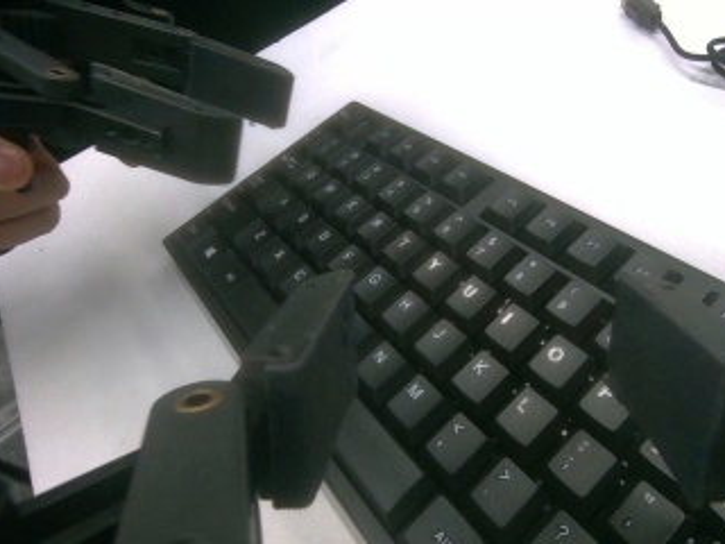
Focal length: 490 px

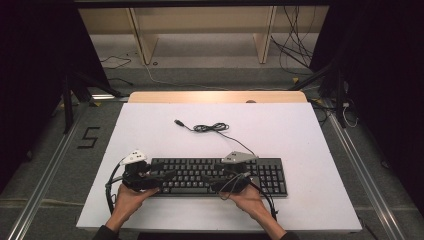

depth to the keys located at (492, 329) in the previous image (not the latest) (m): 0.16
